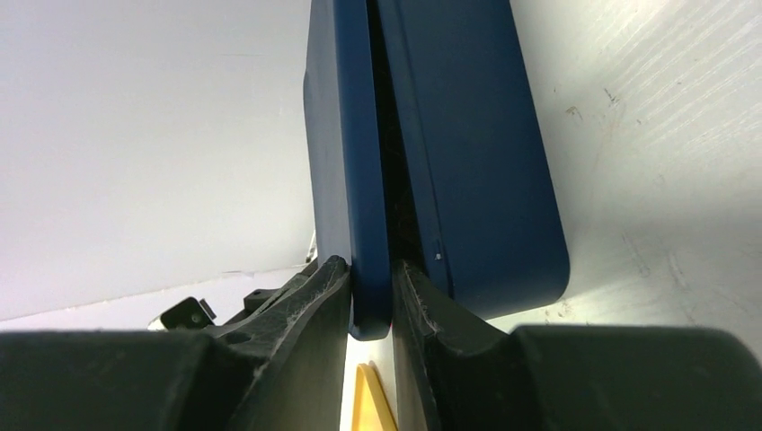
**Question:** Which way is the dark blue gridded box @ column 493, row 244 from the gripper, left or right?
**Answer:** Right.

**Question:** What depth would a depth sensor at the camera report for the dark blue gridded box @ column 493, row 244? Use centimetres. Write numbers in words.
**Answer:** Fourteen centimetres.

